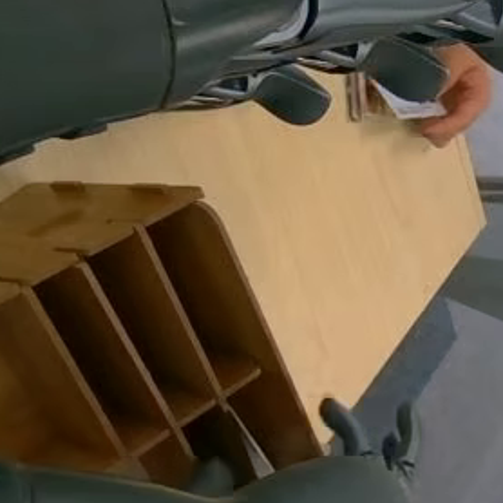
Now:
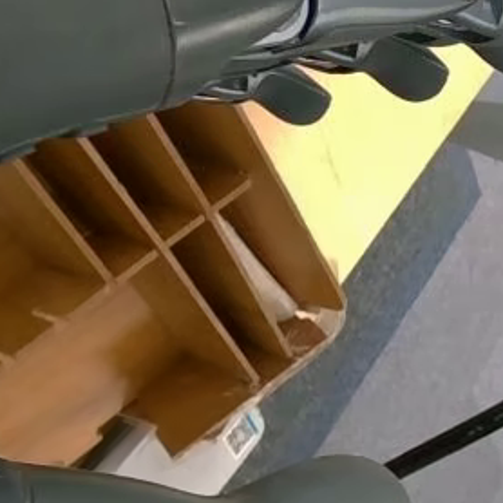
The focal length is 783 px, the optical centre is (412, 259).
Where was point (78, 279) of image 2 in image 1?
[94, 453]
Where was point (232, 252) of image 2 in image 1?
[237, 435]
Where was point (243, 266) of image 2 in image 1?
[245, 450]
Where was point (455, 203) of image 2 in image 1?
[432, 345]
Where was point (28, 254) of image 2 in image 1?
[50, 427]
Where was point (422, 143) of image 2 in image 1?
[405, 309]
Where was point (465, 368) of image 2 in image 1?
out of view
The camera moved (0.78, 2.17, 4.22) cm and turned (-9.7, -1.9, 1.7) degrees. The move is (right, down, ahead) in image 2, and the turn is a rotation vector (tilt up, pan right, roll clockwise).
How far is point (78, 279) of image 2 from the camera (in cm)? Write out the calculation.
Same point in image 1: (94, 453)
Lens distortion: small
Corrected for the turn = (94, 453) rotated by (9.7, 1.9, -1.7) degrees = (136, 324)
Shift in x = 136 − 78 = 58 px
Pixels from centre = 136 − 412 = -276 px
Depth = (focal length × move right − pixels from centre × move ahead) ÷ shift = (783 × 0.78 − (-276) × 4.22) ÷ 58 = (610.74 − (-1164.72)) ÷ 58 = 1775.46 ÷ 58 = 30.6 cm
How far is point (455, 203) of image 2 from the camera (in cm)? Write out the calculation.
Same point in image 1: (432, 345)
Lens distortion: small
Corrected for the turn = (432, 345) rotated by (9.7, 1.9, -1.7) degrees = (459, 211)
Shift in y = 211 − 203 = 8 px, too small to triangulate
Depth ≈ 191.1 cm
